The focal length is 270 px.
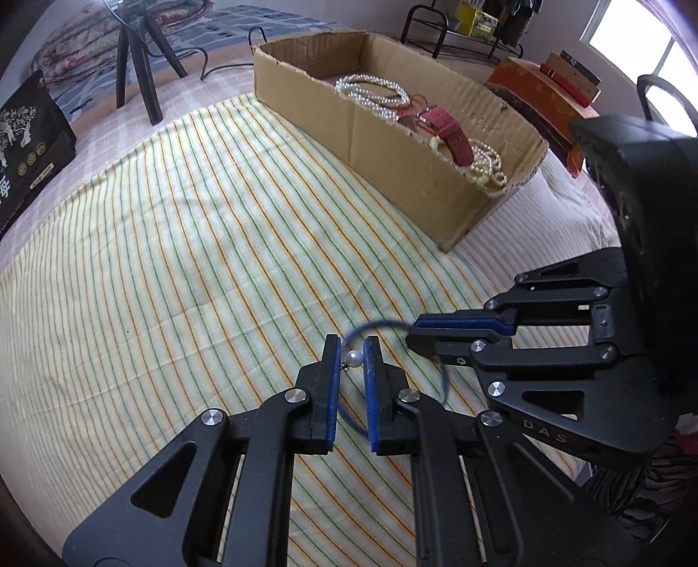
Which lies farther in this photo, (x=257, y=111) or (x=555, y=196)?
(x=555, y=196)

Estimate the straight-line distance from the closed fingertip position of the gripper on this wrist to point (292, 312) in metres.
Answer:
0.038

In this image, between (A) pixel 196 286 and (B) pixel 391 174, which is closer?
(A) pixel 196 286

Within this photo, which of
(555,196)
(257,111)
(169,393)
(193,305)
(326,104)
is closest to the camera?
(169,393)

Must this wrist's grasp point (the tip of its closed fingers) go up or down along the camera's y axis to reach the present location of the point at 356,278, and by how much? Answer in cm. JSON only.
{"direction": "up", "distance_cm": 3.3}

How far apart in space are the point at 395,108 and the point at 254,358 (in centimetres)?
27.4

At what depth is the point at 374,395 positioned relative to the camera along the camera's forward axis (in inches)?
3.23

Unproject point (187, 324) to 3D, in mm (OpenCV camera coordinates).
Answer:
(-92, 28, 132)

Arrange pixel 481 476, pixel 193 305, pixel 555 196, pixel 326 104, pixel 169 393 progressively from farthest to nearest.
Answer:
1. pixel 555 196
2. pixel 326 104
3. pixel 193 305
4. pixel 169 393
5. pixel 481 476

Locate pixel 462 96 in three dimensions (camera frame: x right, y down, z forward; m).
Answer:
(0.124, -0.199, 0.230)

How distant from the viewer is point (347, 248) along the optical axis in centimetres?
16.8

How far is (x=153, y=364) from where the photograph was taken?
0.385 ft

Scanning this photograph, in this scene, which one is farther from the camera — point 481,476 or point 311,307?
point 311,307

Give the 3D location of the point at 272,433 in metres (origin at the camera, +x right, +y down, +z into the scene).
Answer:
(-0.021, 0.043, 0.061)

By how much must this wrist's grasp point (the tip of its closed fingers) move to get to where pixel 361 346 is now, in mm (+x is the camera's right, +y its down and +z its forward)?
(7, 4, 14)

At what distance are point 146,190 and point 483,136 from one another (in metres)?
0.331

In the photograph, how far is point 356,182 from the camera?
19.3cm

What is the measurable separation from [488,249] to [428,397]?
150mm

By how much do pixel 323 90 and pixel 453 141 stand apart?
0.094 meters

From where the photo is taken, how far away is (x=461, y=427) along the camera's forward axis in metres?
0.068

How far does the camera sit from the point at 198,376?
12.1 cm

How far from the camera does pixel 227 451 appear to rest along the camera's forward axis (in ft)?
0.198

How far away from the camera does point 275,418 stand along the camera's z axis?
0.068 m

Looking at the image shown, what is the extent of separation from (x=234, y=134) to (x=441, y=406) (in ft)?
0.815

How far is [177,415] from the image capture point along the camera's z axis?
0.357 feet

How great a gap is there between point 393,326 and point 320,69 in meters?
0.297

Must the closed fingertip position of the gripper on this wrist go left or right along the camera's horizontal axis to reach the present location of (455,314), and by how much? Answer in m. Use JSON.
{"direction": "right", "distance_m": 0.058}
